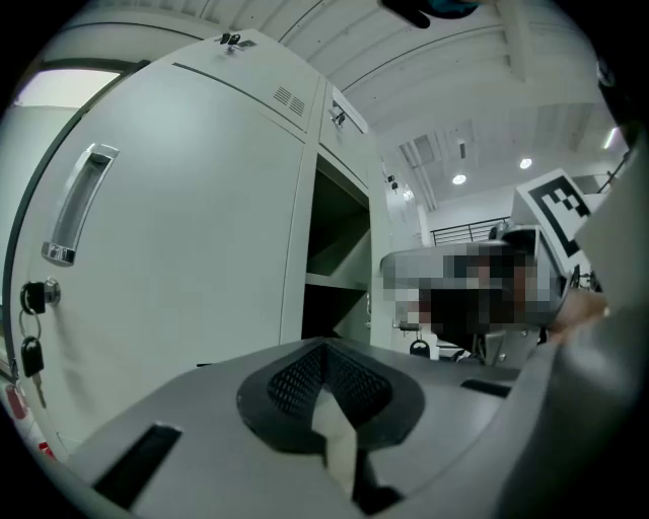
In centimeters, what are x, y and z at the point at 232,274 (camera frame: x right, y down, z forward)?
(-8.8, 1.4, 13.2)

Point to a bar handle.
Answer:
[77, 202]

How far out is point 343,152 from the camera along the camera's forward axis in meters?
0.316

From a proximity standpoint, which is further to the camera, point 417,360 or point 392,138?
point 392,138

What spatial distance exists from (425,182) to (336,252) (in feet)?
17.581

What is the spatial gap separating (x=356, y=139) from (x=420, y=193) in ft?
17.851

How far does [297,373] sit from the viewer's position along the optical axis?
0.240 feet

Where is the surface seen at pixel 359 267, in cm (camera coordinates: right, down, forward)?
(10.2, 2.2, 45.6)

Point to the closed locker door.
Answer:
[182, 233]

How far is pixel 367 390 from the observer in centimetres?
6.3

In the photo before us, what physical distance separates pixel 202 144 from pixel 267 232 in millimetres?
125

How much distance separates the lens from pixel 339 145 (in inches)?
12.13

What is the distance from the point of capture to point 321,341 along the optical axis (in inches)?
3.95

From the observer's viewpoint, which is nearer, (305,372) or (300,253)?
(305,372)

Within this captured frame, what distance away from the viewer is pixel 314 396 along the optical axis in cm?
8.6

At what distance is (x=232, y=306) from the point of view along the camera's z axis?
0.419 ft

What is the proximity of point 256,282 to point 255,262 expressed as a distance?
0.069 ft

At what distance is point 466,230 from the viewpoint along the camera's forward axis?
4243 mm

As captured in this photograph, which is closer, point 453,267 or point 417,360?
point 417,360
